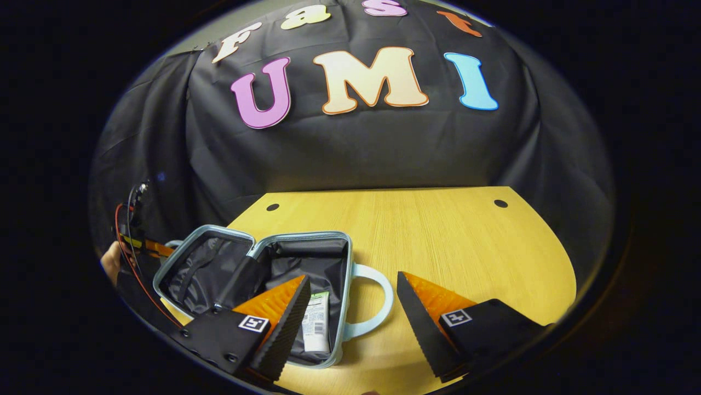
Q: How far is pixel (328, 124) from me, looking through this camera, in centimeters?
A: Roughly 55.6 cm from the viewpoint.
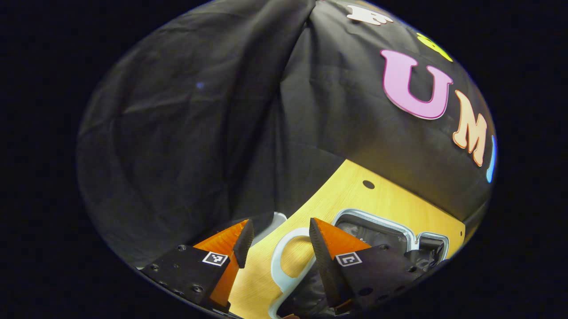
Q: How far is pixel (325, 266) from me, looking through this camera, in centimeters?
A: Roughly 6.3 cm from the viewpoint.
